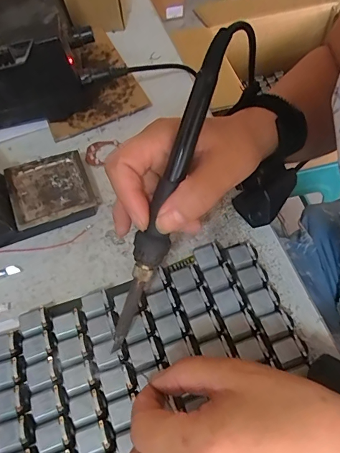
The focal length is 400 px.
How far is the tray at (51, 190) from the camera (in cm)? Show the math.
Edges: (10, 200), (89, 180)
Real size ≈ 7.4 cm
Size in pixels = √((89 − 10)² + (200 − 180)²) = 81 px
Distance from the camera = focal length × real size ÷ size in pixels = 400 × 7.4 ÷ 81 = 36.5 cm
